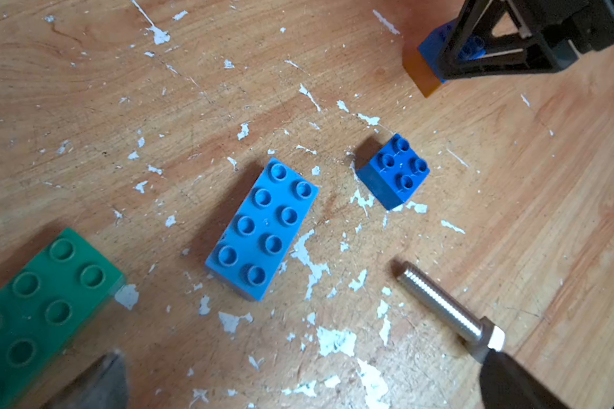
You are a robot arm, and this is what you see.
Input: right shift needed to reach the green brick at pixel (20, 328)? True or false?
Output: false
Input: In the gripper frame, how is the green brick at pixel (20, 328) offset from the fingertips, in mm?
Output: 109 left / 28 down / 36 forward
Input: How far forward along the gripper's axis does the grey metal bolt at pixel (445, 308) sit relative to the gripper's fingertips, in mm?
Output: 86
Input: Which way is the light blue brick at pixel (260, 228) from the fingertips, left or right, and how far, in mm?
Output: 20 left
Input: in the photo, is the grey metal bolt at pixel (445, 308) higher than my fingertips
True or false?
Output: true
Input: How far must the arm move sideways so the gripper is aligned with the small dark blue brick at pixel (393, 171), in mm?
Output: 58 right
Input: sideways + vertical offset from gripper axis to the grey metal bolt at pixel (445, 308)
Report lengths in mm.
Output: 84 right / 72 down
